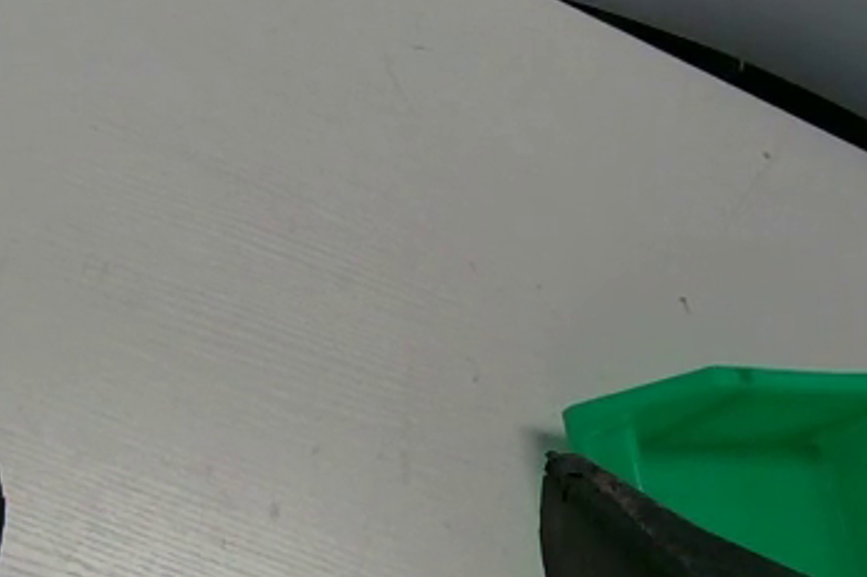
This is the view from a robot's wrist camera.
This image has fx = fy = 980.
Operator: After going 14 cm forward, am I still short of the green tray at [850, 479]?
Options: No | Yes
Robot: Yes
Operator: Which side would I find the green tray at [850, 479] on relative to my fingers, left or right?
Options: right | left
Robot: right
